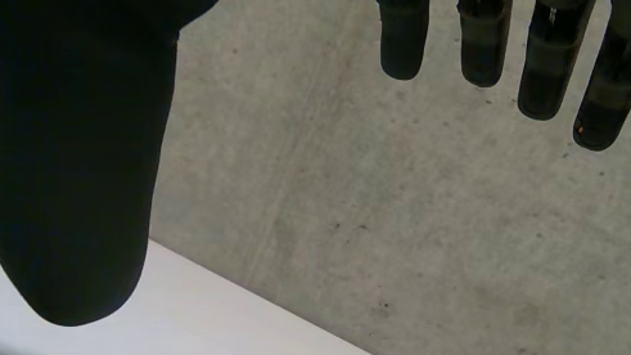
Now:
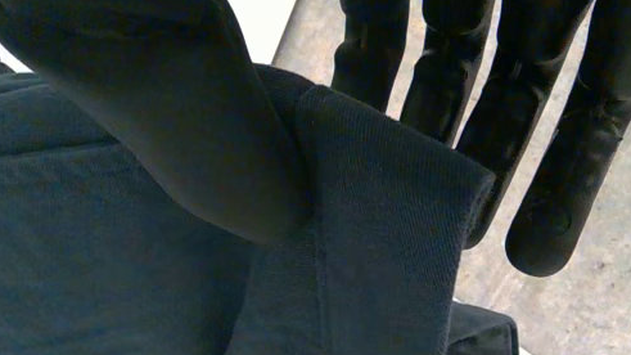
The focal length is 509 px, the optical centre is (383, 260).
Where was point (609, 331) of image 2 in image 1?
[351, 281]
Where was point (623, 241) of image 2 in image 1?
[350, 202]
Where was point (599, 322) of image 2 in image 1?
[342, 274]
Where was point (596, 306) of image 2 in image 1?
[339, 262]
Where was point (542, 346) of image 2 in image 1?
[300, 304]
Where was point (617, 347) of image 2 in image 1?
[359, 294]
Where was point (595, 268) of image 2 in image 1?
[332, 228]
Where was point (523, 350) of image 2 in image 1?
[284, 310]
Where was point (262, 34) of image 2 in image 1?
out of view
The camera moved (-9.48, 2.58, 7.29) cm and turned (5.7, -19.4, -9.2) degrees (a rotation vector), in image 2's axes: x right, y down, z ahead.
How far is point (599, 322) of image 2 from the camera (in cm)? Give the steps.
Same point in image 1: (342, 274)
Lens distortion: small
Corrected for the turn = (342, 274) rotated by (-5.7, 19.4, 9.2) degrees = (511, 334)
Shift in x = 511 - 599 = -88 px
Pixels from centre = 511 - 383 = 128 px
Depth = (focal length * move right - pixels from centre * move ahead) / shift = (509 * (-9.48) - 128 * 7.29) / (-88) = (-4825.32 - 933.12) / (-88) = -5758.44 / (-88) = 65.4 cm
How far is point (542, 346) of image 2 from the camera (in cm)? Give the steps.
Same point in image 1: (300, 304)
Lens distortion: small
Corrected for the turn = (300, 304) rotated by (-5.7, 19.4, 9.2) degrees = (463, 356)
Shift in x = 463 - 542 = -79 px
Pixels from centre = 463 - 383 = 80 px
Depth = (focal length * move right - pixels from centre * move ahead) / shift = (509 * (-9.48) - 80 * 7.29) / (-79) = (-4825.32 - 583.2) / (-79) = -5408.52 / (-79) = 68.5 cm
